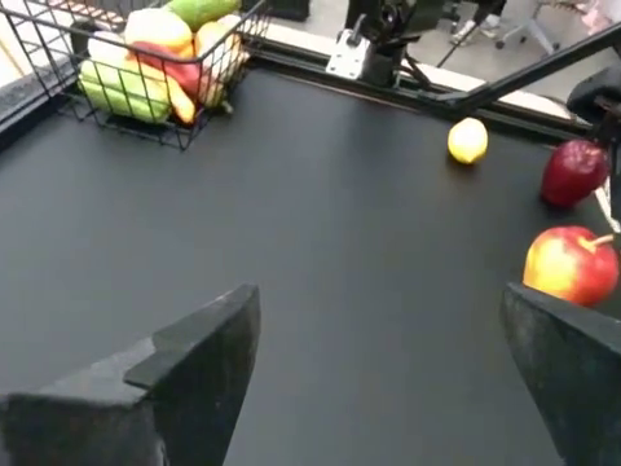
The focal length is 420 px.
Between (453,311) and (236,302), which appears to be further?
(453,311)

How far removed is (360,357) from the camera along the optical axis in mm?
345

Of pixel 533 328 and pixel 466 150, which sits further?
pixel 466 150

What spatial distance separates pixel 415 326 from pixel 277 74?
1.510ft

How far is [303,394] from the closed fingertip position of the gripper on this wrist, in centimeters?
23.5

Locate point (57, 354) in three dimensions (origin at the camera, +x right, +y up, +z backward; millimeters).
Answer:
(-184, -89, -318)

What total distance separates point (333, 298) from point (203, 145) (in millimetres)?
254

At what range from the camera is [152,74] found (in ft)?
1.674

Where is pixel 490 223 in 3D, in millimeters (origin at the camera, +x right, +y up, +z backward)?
(216, 11, -487)

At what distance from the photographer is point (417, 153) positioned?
565mm

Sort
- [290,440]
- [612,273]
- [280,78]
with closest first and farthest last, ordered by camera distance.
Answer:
[290,440] → [612,273] → [280,78]

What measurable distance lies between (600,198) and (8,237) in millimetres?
694

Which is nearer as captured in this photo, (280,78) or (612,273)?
(612,273)

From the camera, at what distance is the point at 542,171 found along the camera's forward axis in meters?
0.580

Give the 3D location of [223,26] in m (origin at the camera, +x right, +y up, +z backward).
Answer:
(-0.120, 0.286, -0.593)

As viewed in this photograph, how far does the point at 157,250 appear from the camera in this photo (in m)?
0.396

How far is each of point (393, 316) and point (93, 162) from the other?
0.354 meters

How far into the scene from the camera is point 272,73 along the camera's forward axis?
0.659 m

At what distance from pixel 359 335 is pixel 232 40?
16.92 inches

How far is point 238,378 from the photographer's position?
0.092 metres

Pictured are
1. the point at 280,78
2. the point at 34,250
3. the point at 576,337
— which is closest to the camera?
the point at 576,337

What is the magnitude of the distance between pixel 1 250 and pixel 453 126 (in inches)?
22.53

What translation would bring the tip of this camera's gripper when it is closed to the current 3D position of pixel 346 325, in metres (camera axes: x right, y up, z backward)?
(0.013, -0.061, -0.257)

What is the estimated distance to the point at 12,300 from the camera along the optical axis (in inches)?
13.52

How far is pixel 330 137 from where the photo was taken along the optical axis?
1.836 feet

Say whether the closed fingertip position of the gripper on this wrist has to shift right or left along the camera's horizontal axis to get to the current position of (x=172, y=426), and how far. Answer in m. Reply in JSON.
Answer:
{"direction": "left", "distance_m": 0.040}

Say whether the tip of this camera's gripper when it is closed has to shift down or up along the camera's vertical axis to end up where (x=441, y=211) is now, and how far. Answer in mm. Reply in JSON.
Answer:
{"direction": "up", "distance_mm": 45}
